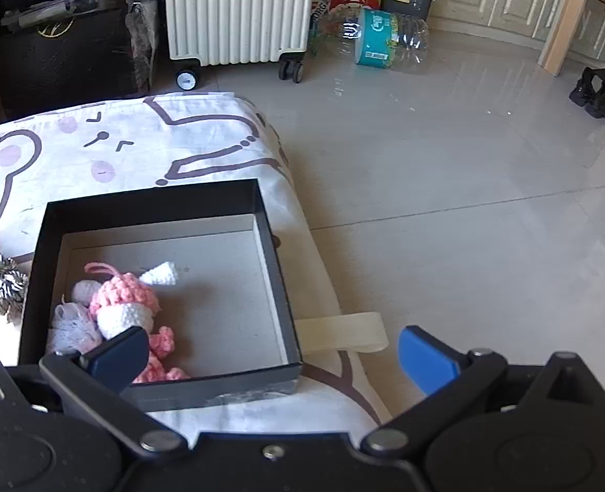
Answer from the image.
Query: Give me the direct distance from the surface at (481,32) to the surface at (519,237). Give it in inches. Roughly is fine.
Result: 50 inches
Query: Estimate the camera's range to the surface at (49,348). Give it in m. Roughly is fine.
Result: 0.24 metres
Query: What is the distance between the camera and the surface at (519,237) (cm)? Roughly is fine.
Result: 69 centimetres
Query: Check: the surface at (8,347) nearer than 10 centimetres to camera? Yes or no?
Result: No
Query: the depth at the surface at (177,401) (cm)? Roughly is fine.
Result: 25 centimetres
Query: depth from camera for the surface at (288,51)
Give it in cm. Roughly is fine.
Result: 87 centimetres
